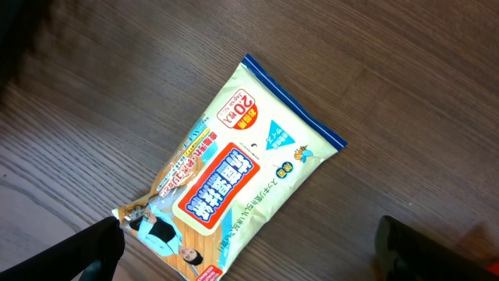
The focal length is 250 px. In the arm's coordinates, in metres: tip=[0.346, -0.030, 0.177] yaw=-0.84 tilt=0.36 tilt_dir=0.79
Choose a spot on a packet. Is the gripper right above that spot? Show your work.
Packet: pixel (255, 145)
Spot straight below the gripper: (252, 159)
Gap right in the image ≈ 0.003 m
Gap up in the image ≈ 0.014 m
Image right, in the arm's axes = (cos(yaw), sin(yaw)) = (cos(-0.84), sin(-0.84)) = (0.667, -0.745)
Image up, in the arm's axes = (-sin(yaw), cos(yaw)) = (0.745, 0.667)
Move = gap right × image right + gap up × image up = 0.003 × (0.667, -0.745) + 0.014 × (0.745, 0.667) = (0.012, 0.007) m
Target = tip + move = (0.346, -0.030) + (0.012, 0.007) = (0.358, -0.023) m
Distance to move = √(0.012² + 0.007²) = 0.014 m
Lined up (within 0.02 m)? 0.014 < 0.02, so yes
